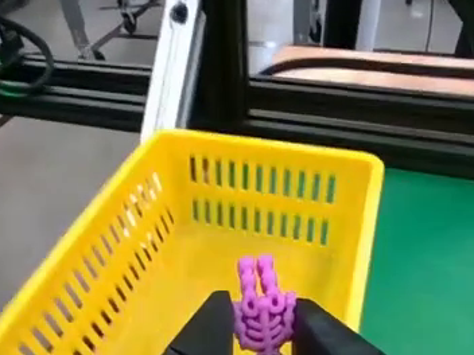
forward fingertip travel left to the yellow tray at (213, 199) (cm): 11.9
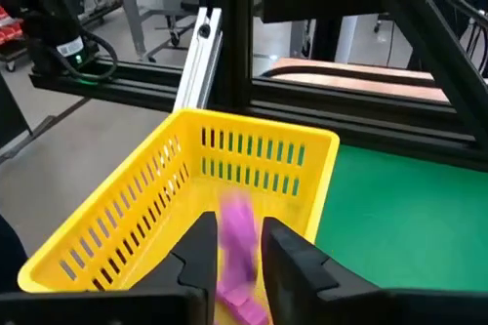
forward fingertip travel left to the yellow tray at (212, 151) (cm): 11.7
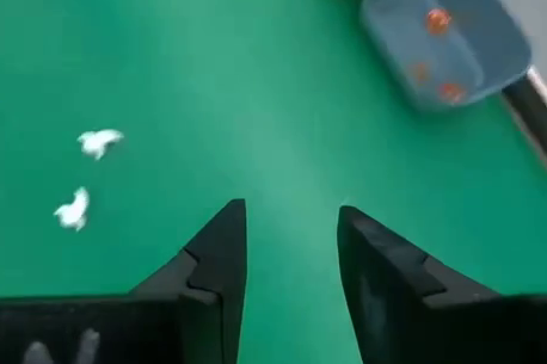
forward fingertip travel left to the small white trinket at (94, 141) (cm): 25.5
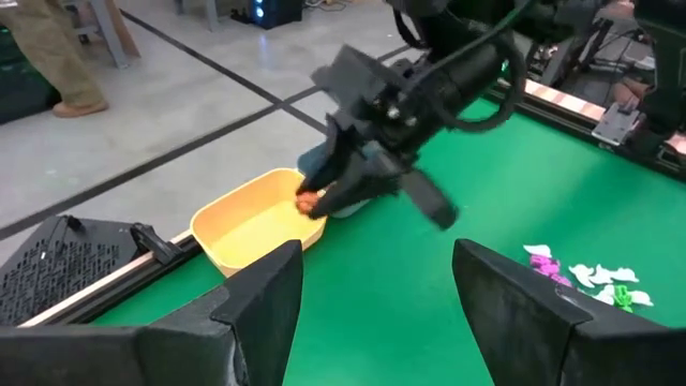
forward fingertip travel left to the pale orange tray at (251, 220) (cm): 32.8
